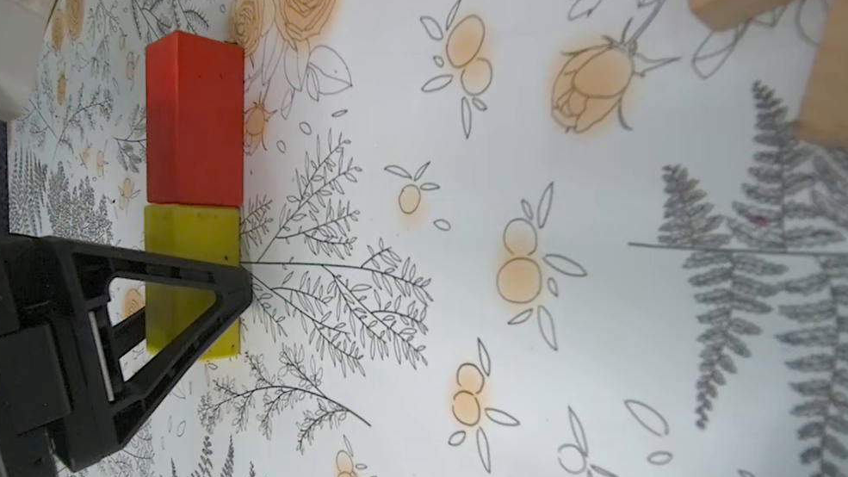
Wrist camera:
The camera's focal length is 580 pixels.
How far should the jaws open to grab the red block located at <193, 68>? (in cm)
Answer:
~3.7 centimeters
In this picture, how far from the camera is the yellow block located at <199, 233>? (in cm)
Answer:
~23.0 centimeters
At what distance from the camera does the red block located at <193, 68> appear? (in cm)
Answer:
~22.0 centimeters
